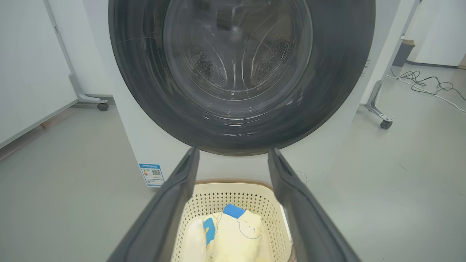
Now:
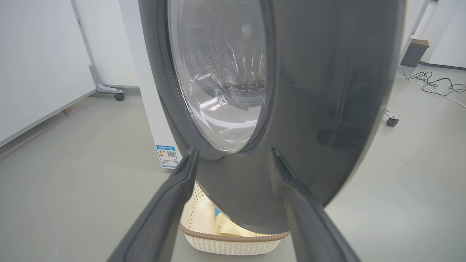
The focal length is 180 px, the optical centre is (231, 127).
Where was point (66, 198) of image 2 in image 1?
[41, 226]
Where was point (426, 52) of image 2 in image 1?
[412, 52]
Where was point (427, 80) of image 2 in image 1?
[415, 79]
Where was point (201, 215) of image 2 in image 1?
[190, 243]
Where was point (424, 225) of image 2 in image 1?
[428, 235]
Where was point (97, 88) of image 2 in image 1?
[79, 98]
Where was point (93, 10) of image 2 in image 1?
[71, 16]
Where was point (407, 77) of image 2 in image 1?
[395, 76]
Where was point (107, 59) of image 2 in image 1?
[88, 67]
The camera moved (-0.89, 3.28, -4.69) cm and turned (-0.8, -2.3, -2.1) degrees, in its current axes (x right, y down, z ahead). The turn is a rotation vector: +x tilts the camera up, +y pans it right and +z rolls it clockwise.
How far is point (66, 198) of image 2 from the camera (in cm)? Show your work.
Match in image 1: (41, 226)
Lens distortion: too large to triangulate
Depth: about 57.7 cm
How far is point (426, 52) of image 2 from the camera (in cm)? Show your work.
Match in image 1: (412, 52)
Lens distortion: too large to triangulate
Depth: about 242.0 cm
